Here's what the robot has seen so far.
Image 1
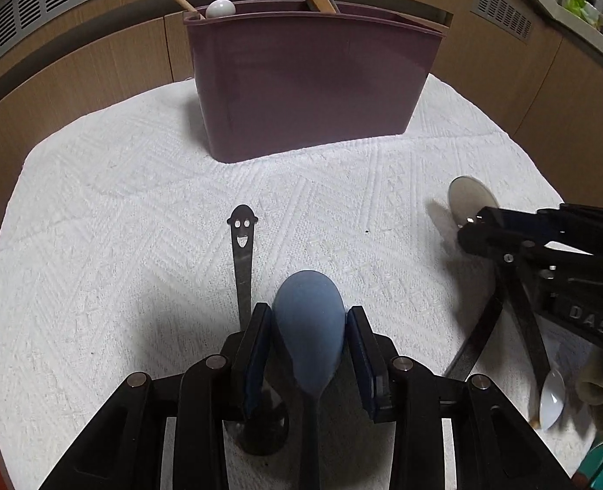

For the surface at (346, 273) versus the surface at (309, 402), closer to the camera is the surface at (309, 402).
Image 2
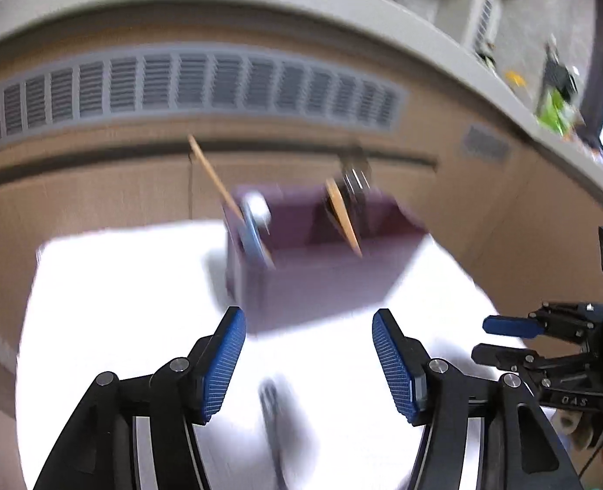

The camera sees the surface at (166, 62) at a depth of 20 centimeters.
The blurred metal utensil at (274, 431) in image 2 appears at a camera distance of 17 centimeters.
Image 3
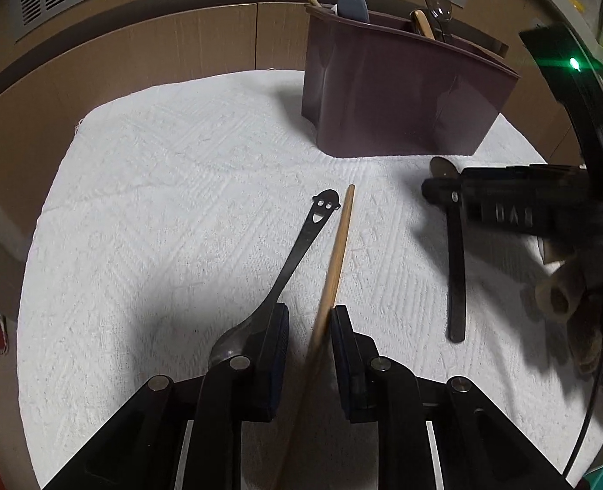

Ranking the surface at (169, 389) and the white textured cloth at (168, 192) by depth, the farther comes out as the white textured cloth at (168, 192).
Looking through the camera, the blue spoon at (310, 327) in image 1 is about 11 centimeters away.
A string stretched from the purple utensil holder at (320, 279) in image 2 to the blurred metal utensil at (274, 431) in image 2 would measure 13 centimeters.
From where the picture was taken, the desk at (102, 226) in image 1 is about 14 centimeters away.
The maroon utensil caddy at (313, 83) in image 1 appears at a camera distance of 15 centimeters.
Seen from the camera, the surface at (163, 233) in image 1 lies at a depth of 15 centimeters.
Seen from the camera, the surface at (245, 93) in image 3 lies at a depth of 24 centimeters.
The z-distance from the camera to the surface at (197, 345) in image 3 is 12 centimeters.
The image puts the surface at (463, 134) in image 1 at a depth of 24 centimeters.
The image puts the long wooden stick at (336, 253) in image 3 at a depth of 15 centimeters.
